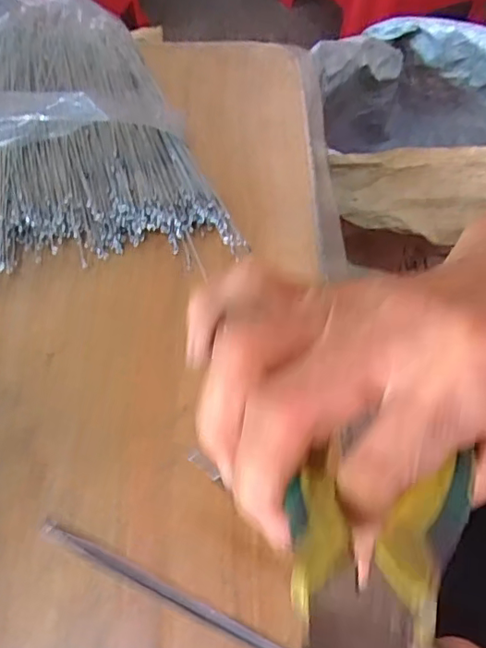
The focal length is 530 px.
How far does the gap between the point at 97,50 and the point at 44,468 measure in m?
0.295

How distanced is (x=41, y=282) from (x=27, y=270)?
0.48 inches

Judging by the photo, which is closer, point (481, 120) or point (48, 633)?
point (48, 633)

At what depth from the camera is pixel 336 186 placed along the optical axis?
473 millimetres

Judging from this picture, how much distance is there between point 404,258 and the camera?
0.587 meters

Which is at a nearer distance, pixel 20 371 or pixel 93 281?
pixel 20 371

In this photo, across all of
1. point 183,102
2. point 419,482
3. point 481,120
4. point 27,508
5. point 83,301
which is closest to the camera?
point 419,482

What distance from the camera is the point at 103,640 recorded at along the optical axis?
0.210 metres

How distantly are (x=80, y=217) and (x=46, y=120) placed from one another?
0.205 ft

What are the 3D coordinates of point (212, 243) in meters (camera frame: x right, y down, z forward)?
(-0.020, -0.047, 0.329)

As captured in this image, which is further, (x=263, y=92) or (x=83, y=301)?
(x=263, y=92)

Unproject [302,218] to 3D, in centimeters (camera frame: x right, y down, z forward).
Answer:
(3.5, -6.4, 34.9)

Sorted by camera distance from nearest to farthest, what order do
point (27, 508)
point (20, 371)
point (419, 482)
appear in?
point (419, 482) → point (27, 508) → point (20, 371)

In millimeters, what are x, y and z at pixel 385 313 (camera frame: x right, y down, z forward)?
(40, -2, 160)

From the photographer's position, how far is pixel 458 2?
1.491 meters

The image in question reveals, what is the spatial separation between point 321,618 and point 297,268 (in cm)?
22.9

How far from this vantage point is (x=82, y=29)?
397 mm

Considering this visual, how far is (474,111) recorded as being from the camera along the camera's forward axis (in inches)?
27.39

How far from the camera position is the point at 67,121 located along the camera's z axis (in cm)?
32.5

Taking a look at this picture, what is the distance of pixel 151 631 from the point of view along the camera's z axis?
0.214 metres

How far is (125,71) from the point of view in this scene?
1.235 ft

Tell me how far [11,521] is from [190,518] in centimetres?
8.4

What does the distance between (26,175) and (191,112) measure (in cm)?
12.5
